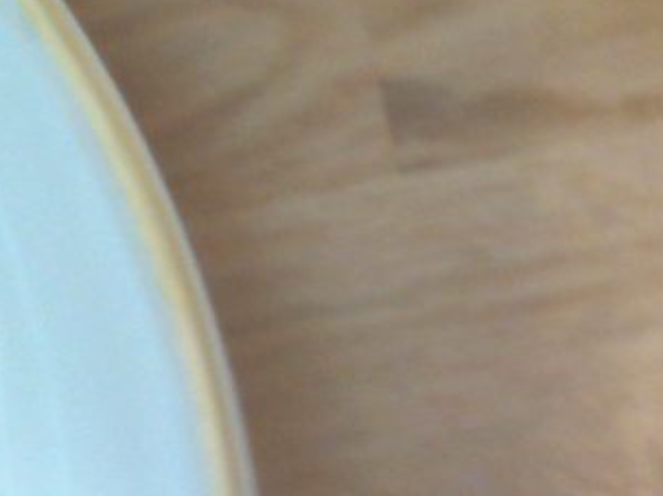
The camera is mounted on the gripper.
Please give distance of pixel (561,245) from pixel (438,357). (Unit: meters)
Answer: Roughly 0.023m.
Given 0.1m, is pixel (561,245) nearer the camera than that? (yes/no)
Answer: no
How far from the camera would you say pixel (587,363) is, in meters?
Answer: Roughly 0.185m from the viewpoint.
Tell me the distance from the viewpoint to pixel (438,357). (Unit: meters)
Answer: The camera is 0.187m from pixel (438,357).
